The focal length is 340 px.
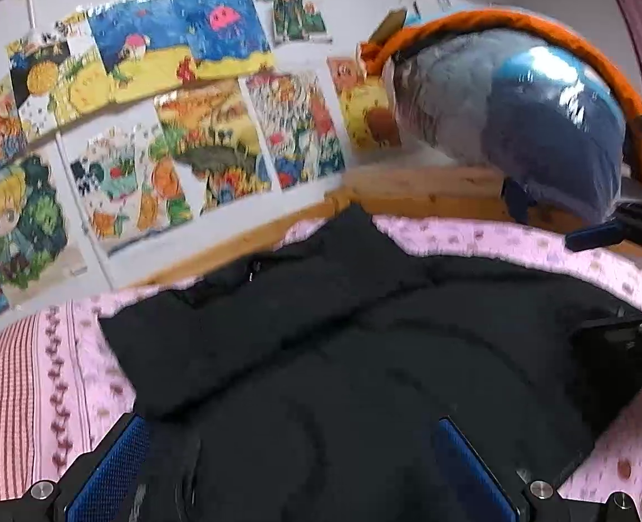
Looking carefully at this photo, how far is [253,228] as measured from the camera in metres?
0.958

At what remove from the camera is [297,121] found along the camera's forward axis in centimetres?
103.7

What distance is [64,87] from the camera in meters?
0.631

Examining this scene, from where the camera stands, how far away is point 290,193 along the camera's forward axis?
106.0 cm

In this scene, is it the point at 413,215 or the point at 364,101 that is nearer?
the point at 413,215

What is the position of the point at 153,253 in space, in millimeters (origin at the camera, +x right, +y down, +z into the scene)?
(-446, -33, 853)

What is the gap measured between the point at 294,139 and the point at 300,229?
0.380 meters

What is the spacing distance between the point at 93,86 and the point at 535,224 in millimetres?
1064

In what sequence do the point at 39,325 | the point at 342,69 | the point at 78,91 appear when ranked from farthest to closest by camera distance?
the point at 342,69
the point at 78,91
the point at 39,325

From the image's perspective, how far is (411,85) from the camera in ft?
2.193

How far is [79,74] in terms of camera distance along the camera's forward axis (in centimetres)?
64.7

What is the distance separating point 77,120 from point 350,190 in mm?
829

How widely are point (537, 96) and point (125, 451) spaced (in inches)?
25.27

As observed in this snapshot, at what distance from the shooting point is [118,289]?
0.809 m

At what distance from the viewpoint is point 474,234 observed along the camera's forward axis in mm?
552

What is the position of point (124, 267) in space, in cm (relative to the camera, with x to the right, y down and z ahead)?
(-51.9, 0.0, 81.1)

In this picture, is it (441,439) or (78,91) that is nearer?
(441,439)
